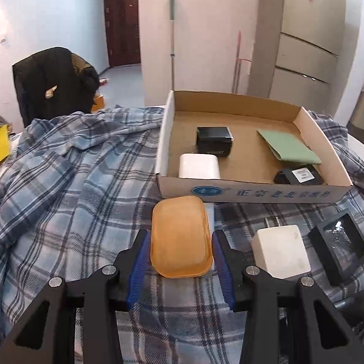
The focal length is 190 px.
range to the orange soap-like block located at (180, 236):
118 mm
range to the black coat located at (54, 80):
912 mm
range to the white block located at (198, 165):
190 mm
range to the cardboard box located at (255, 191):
172 mm
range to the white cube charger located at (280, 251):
134 mm
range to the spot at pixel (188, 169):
186 mm
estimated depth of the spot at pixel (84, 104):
1162 mm
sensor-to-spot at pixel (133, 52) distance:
3254 mm
